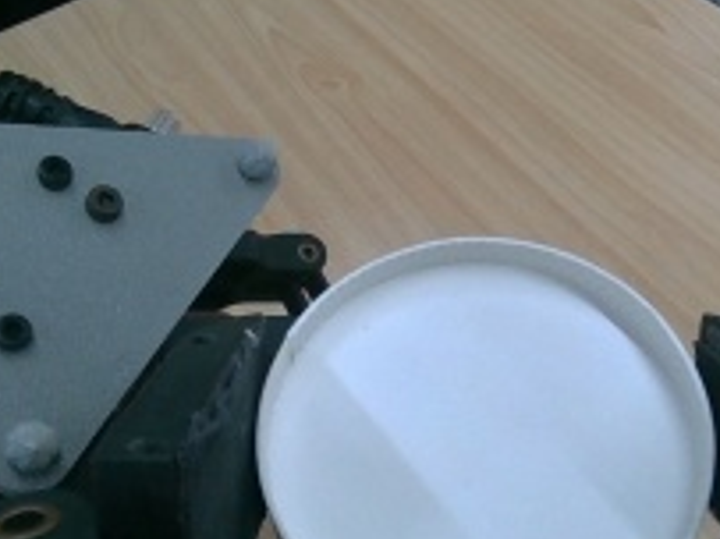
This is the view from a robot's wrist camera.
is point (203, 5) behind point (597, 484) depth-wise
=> yes
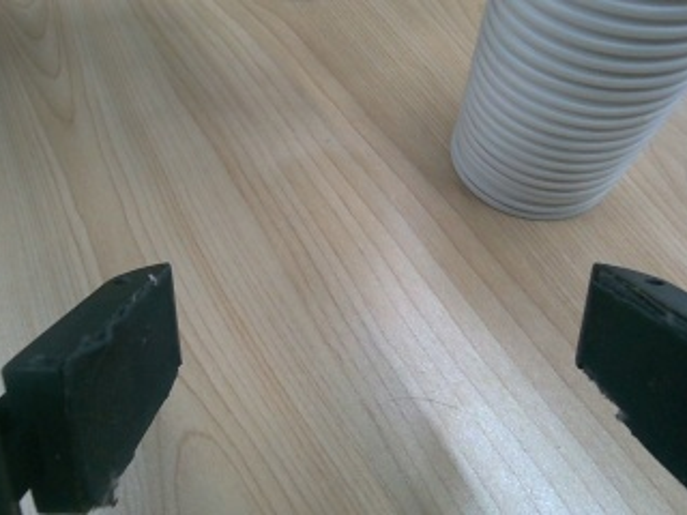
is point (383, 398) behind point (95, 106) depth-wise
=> no
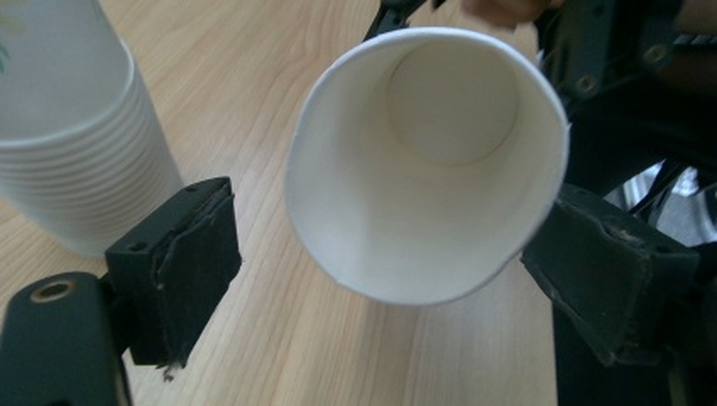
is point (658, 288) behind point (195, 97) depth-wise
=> no
